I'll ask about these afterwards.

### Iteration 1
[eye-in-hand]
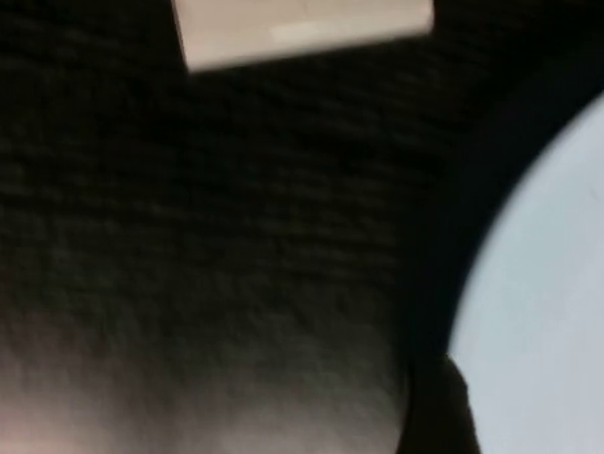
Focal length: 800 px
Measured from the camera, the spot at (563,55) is 204 mm away.
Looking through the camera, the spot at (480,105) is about 202 mm away.

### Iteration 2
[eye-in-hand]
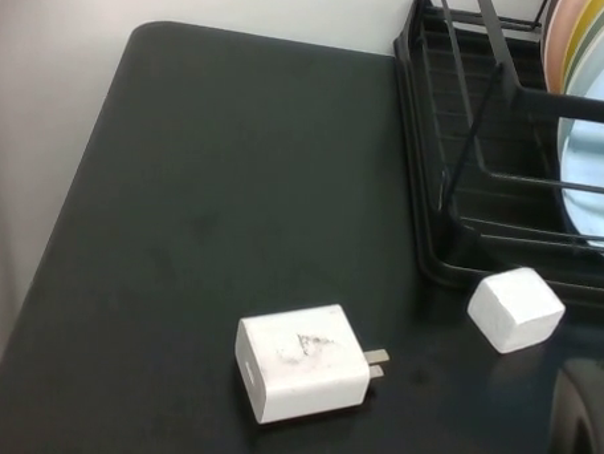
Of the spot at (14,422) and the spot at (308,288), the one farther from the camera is the spot at (308,288).
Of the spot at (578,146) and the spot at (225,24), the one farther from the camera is the spot at (225,24).
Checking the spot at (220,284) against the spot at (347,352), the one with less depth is the spot at (347,352).
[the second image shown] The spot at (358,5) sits 722 mm from the camera.
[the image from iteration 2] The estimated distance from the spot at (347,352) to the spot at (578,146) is 198 mm.
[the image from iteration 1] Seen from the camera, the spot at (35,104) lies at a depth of 181 mm.
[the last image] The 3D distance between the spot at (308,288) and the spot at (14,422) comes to 171 mm.
